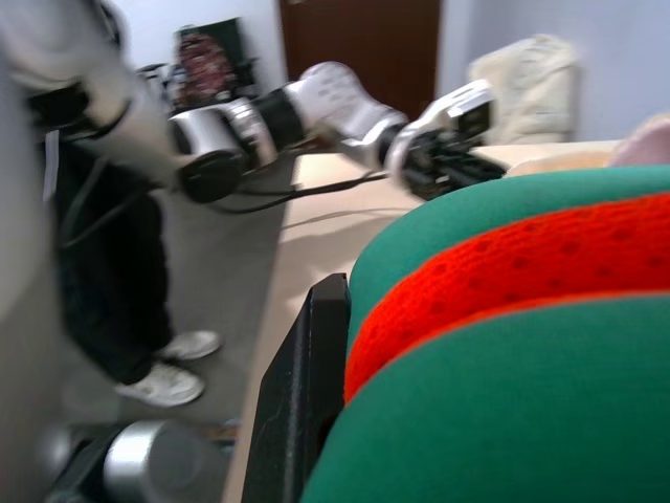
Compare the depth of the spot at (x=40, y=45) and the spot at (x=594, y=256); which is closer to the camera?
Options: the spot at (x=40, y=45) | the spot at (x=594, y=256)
the spot at (x=594, y=256)
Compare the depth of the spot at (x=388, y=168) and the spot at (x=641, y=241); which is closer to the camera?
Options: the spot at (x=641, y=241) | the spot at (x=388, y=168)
the spot at (x=641, y=241)
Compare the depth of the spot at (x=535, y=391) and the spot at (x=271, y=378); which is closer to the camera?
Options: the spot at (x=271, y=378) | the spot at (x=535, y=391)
the spot at (x=535, y=391)
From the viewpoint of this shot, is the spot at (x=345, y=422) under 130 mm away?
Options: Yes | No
Yes
